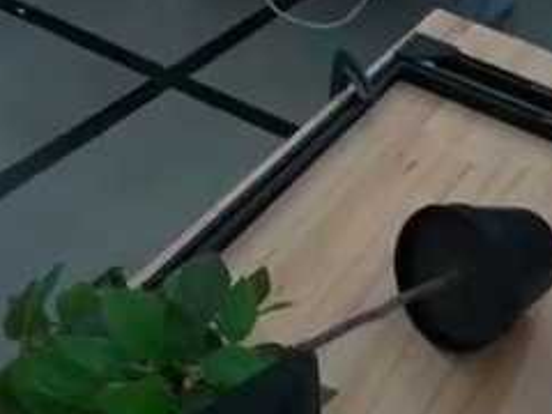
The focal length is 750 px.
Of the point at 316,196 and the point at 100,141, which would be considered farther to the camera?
the point at 100,141

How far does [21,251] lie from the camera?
1.850 metres

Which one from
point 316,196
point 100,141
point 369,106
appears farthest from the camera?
point 100,141

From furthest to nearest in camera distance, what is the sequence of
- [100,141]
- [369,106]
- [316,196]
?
[100,141] > [369,106] > [316,196]

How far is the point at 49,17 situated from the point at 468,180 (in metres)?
2.105

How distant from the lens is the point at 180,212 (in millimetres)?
1946

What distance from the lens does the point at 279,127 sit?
87.46 inches

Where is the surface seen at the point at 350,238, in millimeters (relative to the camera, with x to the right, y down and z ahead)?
(71, 29, 702)

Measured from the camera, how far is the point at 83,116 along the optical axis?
223.2 cm

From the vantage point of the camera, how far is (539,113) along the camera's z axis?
0.845 m

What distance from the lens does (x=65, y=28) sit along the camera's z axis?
2553 mm

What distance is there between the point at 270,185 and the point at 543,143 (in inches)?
12.72

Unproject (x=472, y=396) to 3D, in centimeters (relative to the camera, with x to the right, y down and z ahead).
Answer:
(15.5, 15.1, 57.0)

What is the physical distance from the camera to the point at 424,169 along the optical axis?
77.9 centimetres

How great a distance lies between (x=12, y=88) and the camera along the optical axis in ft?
7.571

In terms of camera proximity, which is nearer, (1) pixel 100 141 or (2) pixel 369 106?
(2) pixel 369 106

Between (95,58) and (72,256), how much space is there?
0.818 meters

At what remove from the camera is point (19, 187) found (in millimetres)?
2009

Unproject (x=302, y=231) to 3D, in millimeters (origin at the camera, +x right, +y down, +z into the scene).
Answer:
(27, 23, 706)

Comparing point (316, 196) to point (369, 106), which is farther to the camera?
point (369, 106)

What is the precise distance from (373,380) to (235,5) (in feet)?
7.541

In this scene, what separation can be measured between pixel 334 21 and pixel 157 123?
826 millimetres

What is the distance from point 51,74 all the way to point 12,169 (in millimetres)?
416
